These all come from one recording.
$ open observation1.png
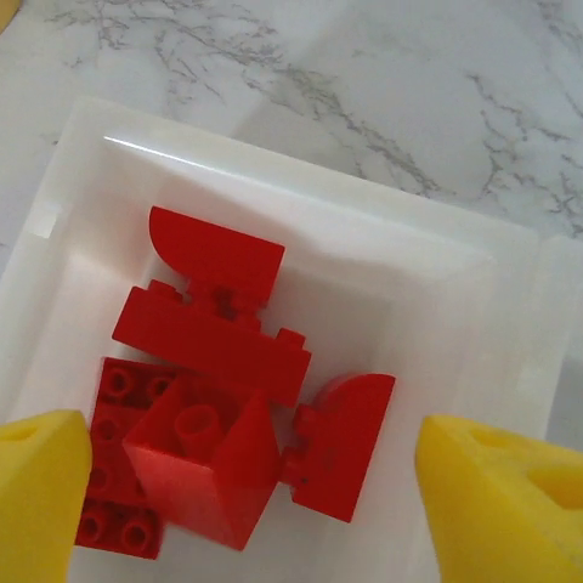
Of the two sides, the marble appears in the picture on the right.
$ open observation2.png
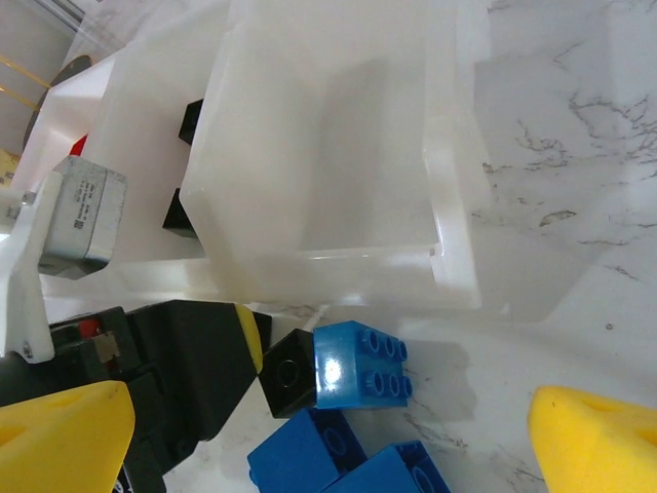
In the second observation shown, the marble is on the right.
